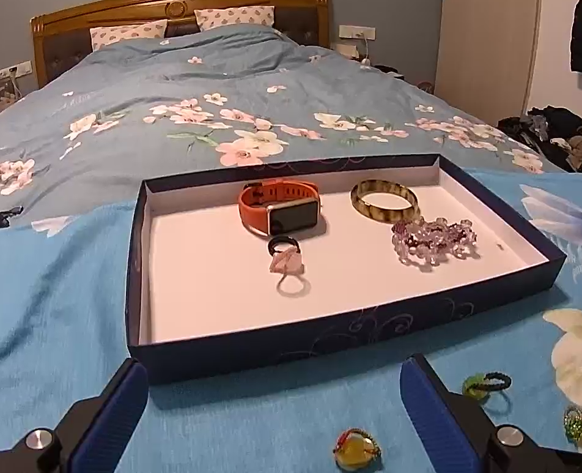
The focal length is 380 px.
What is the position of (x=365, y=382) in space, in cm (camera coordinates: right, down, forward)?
(4.0, 7.5, 18.3)

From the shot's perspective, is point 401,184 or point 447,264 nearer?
point 447,264

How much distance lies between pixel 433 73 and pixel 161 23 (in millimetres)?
1882

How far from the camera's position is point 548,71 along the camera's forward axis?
1.47 m

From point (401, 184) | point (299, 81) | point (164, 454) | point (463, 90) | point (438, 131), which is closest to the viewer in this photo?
point (164, 454)

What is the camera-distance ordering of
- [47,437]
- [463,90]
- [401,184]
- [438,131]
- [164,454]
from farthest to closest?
[463,90] → [438,131] → [401,184] → [164,454] → [47,437]

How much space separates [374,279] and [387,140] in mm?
549

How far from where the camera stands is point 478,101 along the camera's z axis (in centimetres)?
206.9

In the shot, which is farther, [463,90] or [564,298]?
[463,90]

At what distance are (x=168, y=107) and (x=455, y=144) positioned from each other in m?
0.63

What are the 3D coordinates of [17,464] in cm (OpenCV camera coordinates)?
(-5.6, 4.6, 5.1)

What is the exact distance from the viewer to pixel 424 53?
2.35 meters

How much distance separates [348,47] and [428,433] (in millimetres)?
2524

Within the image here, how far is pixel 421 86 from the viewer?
249.1 cm

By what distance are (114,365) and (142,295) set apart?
0.146 feet

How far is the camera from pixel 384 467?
0.14 meters

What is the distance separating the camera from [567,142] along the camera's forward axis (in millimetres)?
1299

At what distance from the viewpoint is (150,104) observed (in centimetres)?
76.5

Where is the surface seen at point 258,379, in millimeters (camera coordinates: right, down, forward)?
(-16, 73, 182)

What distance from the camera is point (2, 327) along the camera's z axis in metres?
0.19

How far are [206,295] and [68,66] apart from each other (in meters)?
2.22

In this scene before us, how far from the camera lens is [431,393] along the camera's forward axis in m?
0.09

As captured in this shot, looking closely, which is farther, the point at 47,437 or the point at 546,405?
the point at 546,405
